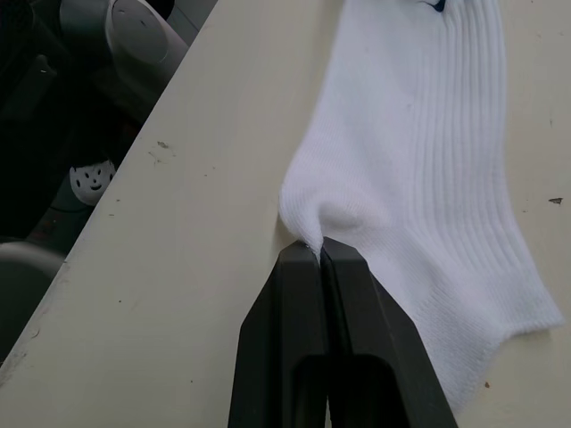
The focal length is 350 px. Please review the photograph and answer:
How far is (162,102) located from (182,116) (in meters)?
0.01

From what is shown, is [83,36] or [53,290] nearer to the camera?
[53,290]

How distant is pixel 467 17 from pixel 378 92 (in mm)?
61

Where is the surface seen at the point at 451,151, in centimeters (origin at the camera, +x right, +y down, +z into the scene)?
(6.0, -2.2, 12.5)

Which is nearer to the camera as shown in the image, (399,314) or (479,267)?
(399,314)

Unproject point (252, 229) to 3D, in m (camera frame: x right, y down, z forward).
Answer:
(-0.011, 0.006, 0.118)

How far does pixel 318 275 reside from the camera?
0.242ft

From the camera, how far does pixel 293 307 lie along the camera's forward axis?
65 mm

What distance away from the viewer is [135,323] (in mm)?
104

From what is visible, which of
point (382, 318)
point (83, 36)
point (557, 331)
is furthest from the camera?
point (83, 36)

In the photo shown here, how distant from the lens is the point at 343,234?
102 mm

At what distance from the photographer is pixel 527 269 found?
10.4 centimetres

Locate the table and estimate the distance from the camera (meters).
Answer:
[179, 268], 0.112 meters

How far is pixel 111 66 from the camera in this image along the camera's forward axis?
303 mm

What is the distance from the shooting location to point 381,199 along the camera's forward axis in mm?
113

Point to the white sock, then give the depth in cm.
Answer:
(427,188), 11.8 cm

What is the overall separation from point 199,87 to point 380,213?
9.2 cm

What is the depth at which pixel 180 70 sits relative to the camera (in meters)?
0.15

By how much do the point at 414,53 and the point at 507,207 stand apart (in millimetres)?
77
